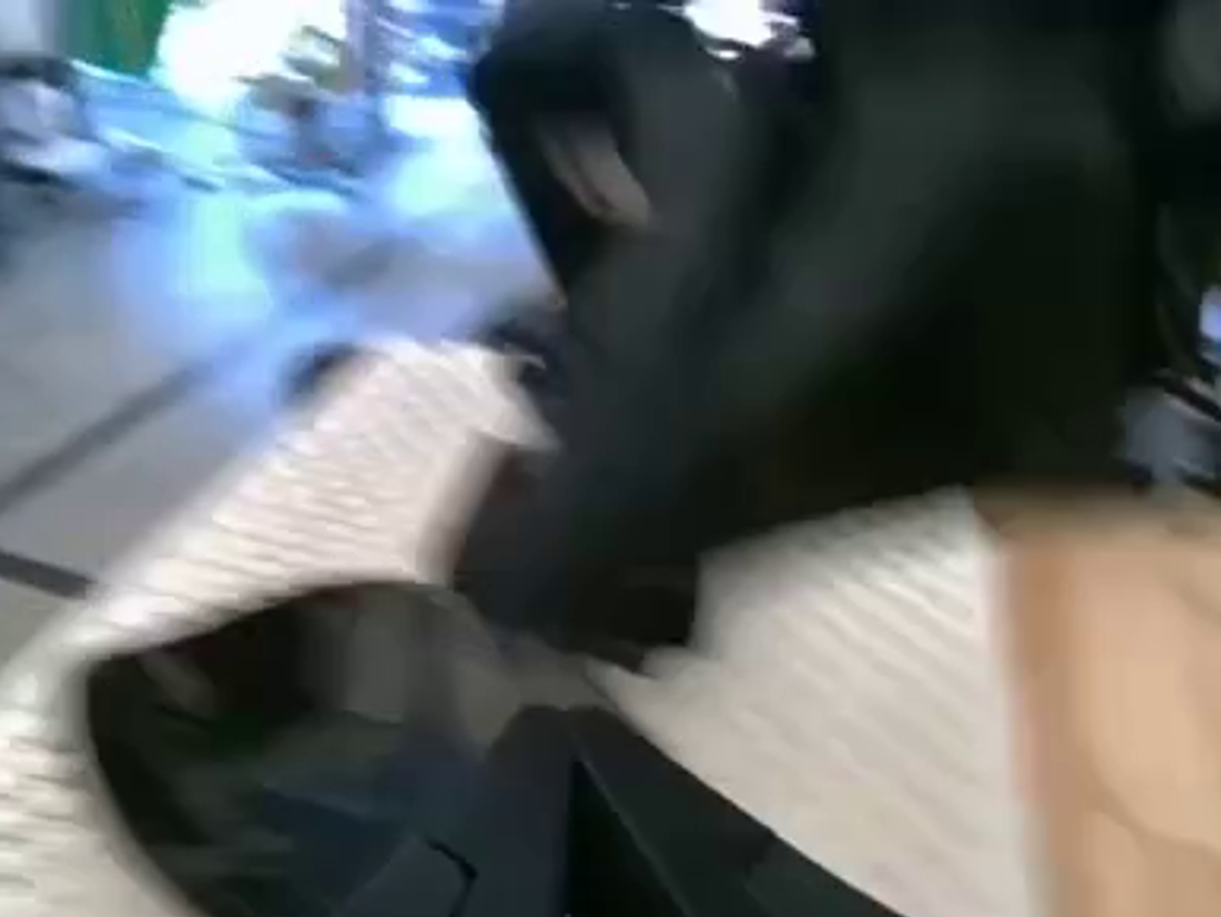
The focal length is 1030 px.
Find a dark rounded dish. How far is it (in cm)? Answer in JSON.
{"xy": [283, 737], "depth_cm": 20.3}
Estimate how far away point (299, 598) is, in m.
0.23
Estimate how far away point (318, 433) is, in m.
0.34
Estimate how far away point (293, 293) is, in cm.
321.5
